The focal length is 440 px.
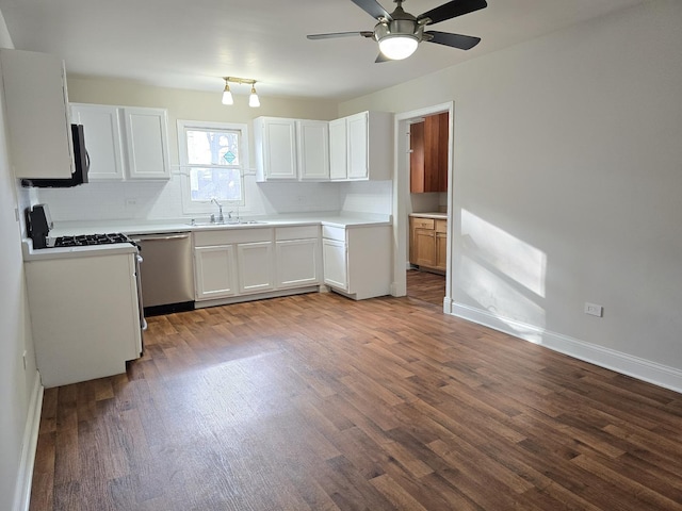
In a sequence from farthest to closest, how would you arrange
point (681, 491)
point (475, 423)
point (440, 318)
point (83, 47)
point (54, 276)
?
1. point (440, 318)
2. point (83, 47)
3. point (54, 276)
4. point (475, 423)
5. point (681, 491)

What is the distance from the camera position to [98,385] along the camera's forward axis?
3.07 m

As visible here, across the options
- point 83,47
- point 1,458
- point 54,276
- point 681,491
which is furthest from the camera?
point 83,47

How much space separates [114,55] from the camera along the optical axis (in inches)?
149

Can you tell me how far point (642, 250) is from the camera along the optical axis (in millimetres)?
2975

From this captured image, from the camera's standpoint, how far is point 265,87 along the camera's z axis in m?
5.08

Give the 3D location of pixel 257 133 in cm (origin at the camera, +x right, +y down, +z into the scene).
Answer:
(-104, -152, 553)

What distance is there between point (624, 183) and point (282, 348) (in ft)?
9.23

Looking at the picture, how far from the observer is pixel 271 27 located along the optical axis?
314cm

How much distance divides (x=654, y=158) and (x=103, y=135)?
4.78 metres

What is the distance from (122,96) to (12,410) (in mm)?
3910

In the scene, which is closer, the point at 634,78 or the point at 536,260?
the point at 634,78

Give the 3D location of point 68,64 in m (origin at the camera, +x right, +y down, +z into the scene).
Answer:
(-2.48, -1.74, 4.04)

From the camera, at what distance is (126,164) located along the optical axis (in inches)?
184

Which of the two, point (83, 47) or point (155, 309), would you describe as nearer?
point (83, 47)

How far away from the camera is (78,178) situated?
11.9 ft

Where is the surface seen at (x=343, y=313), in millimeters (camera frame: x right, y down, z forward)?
(28, 616, 4707)

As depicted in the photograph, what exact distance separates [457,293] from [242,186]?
3001 mm

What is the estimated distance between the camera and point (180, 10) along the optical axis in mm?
2828

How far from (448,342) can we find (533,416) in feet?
4.15

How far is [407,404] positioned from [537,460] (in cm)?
79

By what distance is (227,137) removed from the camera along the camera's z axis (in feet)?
18.3

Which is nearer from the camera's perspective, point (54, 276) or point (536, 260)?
point (54, 276)
